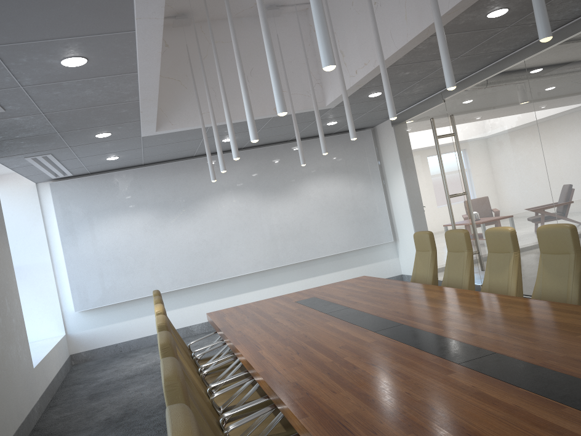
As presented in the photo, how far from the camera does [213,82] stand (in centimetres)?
798

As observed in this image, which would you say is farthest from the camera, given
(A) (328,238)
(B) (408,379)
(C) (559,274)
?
(A) (328,238)

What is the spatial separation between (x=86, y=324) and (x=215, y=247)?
2.83 meters

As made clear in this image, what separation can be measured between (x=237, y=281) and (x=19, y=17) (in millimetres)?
8152

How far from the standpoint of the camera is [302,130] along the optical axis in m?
10.5

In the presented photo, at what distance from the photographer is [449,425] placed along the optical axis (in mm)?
2407

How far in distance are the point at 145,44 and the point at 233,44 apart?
0.78 m

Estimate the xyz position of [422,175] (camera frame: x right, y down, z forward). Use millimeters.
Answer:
(2495, -798, 10345)

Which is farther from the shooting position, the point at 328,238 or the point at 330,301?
the point at 328,238

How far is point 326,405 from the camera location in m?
2.95

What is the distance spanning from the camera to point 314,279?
11.6 meters

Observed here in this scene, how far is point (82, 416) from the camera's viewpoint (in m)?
6.79

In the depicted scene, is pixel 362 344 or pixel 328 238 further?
pixel 328 238

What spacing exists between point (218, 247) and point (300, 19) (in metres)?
4.69

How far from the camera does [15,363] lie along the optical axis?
21.4 ft

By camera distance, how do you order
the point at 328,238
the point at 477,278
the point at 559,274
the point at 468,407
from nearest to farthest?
the point at 468,407 < the point at 559,274 < the point at 477,278 < the point at 328,238

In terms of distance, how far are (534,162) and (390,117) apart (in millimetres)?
3370

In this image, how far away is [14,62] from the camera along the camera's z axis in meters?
4.14

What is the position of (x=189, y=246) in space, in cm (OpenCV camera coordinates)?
(-199, 55, 1072)

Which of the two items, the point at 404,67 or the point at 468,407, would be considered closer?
the point at 468,407

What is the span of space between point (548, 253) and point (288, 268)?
6.94 metres

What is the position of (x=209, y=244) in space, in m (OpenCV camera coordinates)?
(-1.61, 0.53, 10.83)

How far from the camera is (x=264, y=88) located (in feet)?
26.8
